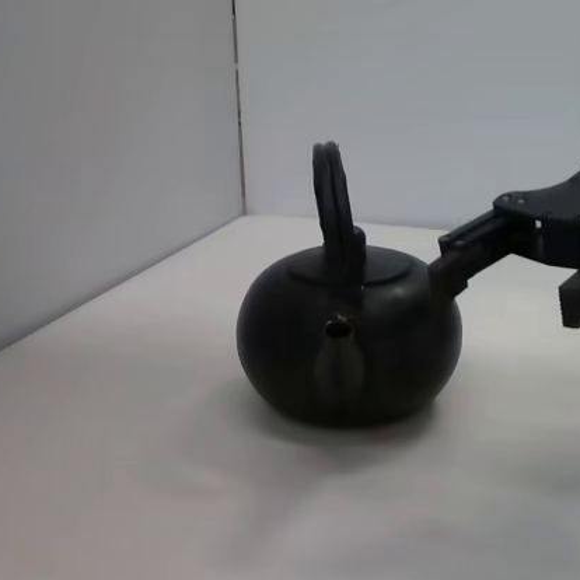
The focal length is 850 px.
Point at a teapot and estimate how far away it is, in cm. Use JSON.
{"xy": [350, 336], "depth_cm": 40.3}
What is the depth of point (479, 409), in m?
0.515
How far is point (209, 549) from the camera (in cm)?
39.1
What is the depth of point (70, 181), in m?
0.641
